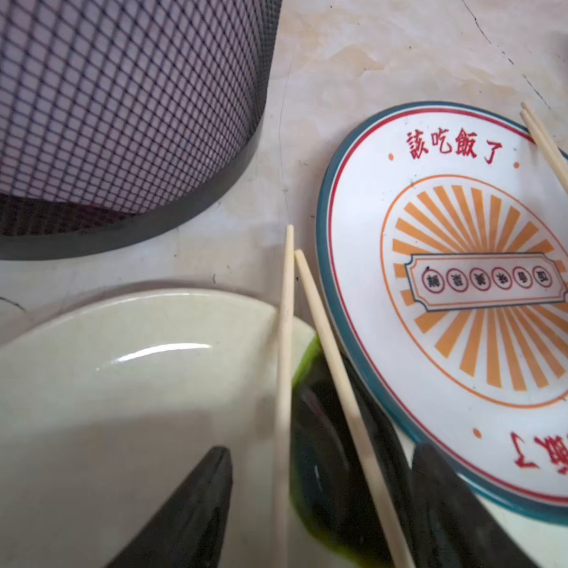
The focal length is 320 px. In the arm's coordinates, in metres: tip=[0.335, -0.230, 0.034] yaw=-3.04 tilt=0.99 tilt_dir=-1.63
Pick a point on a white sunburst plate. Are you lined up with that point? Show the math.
White sunburst plate: pixel (323, 236)
Going straight down, the gripper lands at: (306, 462)
Gap right in the image ≈ 0.001 m
Gap up in the image ≈ 0.077 m
Image right, in the arm's axes = (cos(yaw), sin(yaw)) = (cos(-3.04), sin(-3.04)) = (-0.995, -0.101)
Image up, in the arm's axes = (-sin(yaw), cos(yaw)) = (0.101, -0.995)
Move = gap right × image right + gap up × image up = 0.001 × (-0.995, -0.101) + 0.077 × (0.101, -0.995) = (0.007, -0.077) m
Target = tip + move = (0.335, -0.230) + (0.007, -0.077) = (0.342, -0.307) m
Distance to move = √(0.007² + (-0.077)²) = 0.077 m
Lined up (within 0.02 m)? 0.077 ≥ 0.02, so no
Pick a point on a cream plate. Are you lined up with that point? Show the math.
Cream plate: pixel (81, 394)
Going straight down, the gripper lands at: (306, 462)
Gap right in the image ≈ -0.076 m
Gap up in the image ≈ 0.018 m
Image right, in the arm's axes = (cos(yaw), sin(yaw)) = (cos(-3.04), sin(-3.04)) = (-0.995, -0.101)
Image up, in the arm's axes = (-sin(yaw), cos(yaw)) = (0.101, -0.995)
Move = gap right × image right + gap up × image up = -0.076 × (-0.995, -0.101) + 0.018 × (0.101, -0.995) = (0.077, -0.010) m
Target = tip + move = (0.335, -0.230) + (0.077, -0.010) = (0.412, -0.240) m
Distance to move = √(0.077² + (-0.010)²) = 0.078 m
Lined up (within 0.02 m)? 0.078 ≥ 0.02, so no
